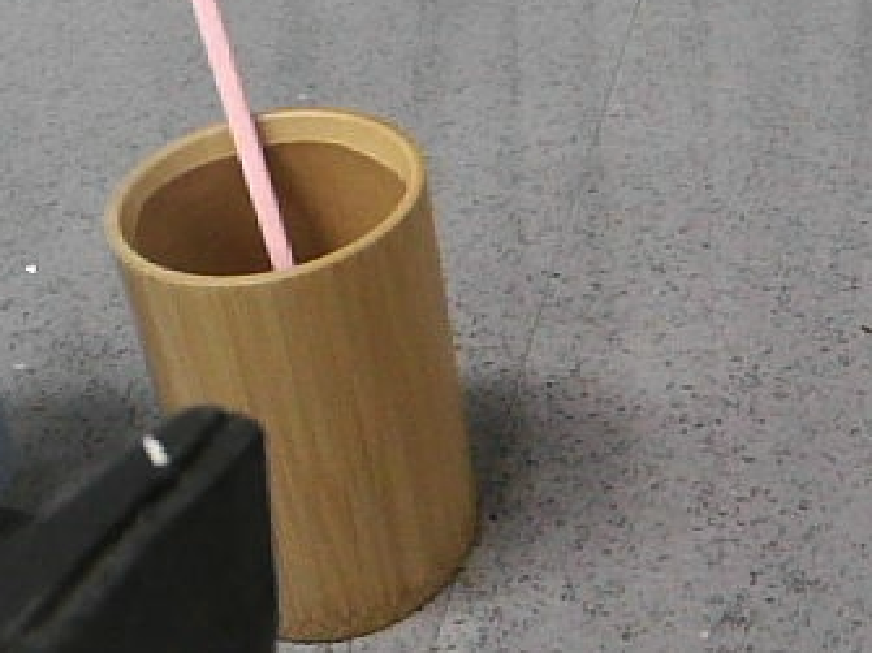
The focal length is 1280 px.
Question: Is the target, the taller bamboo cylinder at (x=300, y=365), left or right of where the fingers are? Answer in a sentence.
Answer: The side of the gripper that the taller bamboo cylinder at (x=300, y=365) is on is the left.

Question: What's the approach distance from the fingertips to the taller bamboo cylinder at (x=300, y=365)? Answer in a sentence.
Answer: The forward offset of the taller bamboo cylinder at (x=300, y=365) from the gripper's fingertips along the gripper's pointing direction is 17.8 centimeters.

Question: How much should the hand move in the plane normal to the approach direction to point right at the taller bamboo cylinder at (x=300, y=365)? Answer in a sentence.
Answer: In gripper coordinates, pointing the fingers straight at the taller bamboo cylinder at (x=300, y=365) calls for a shift of 8.2 centimeters left and 9.2 centimeters down.

